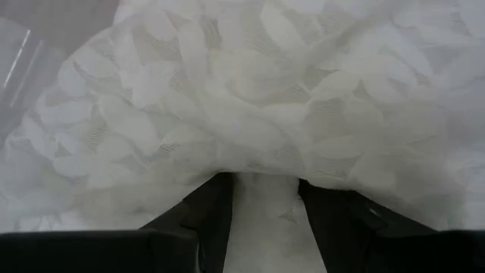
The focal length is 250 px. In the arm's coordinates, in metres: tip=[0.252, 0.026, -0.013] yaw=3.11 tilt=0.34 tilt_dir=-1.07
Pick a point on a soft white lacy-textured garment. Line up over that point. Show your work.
Soft white lacy-textured garment: at (322, 91)
Where the gripper would land: (267, 181)
Error right in the picture ~ 0.021 m
Error up in the picture ~ 0.037 m
Picture right, in the arm's axes = (cos(yaw), sin(yaw)) = (cos(3.11), sin(3.11)) = (-1.000, 0.032)
Picture up, in the arm's axes = (-sin(yaw), cos(yaw)) = (-0.032, -1.000)
Move = error right * picture right + error up * picture up = 0.021 * (-1.000, 0.032) + 0.037 * (-0.032, -1.000) = (-0.022, -0.036) m
Target = tip + move = (0.252, 0.026) + (-0.022, -0.036) = (0.230, -0.010) m
Distance to move = sqrt((-0.022)**2 + (-0.036)**2) = 0.042 m
Lined up already (within 0.02 m)? 0.042 >= 0.02, so no
